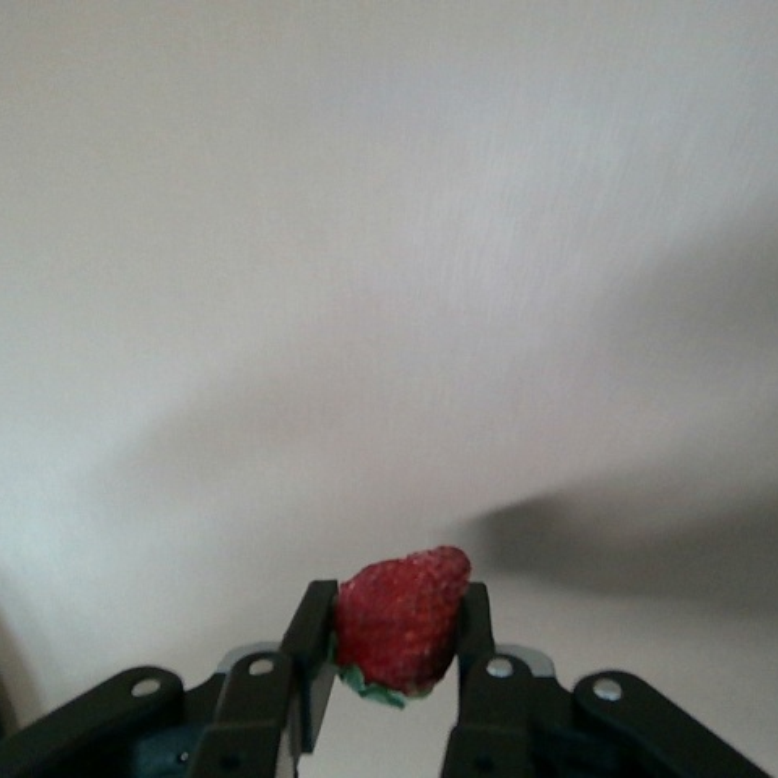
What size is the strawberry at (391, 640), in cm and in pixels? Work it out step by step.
True size ≈ 3.2 cm
Opposite edges: (379, 700), (409, 554)
Size in pixels = √((409 − 379)² + (700 − 554)²) = 149 px
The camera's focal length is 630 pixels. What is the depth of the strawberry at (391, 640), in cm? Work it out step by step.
Depth = focal length × true size / size in pixels = 630 × 3.2 / 149 = 13.5 cm
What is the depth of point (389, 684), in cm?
13.2
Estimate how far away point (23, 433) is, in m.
0.28
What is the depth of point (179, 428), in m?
0.24
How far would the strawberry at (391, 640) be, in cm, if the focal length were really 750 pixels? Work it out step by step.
Depth = focal length × true size / size in pixels = 750 × 3.2 / 149 = 16.1 cm
